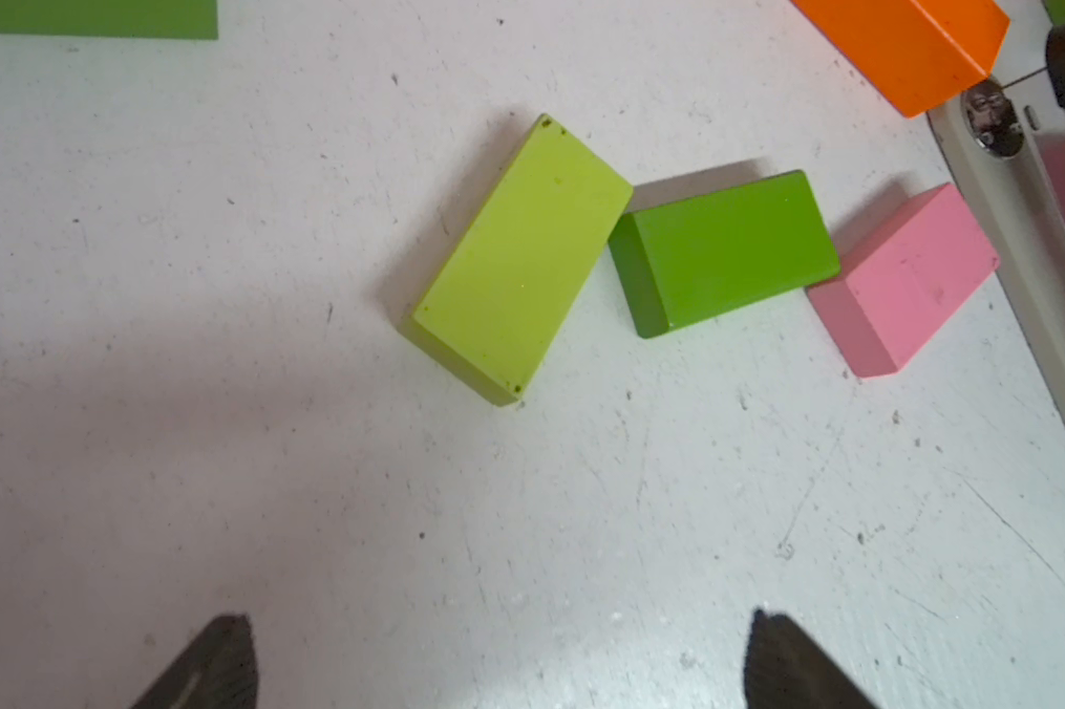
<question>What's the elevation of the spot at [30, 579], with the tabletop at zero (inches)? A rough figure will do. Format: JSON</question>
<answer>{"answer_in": 0}</answer>
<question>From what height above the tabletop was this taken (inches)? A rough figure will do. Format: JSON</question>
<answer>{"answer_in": 6}</answer>
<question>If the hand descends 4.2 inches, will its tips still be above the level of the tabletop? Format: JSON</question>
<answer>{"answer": false}</answer>
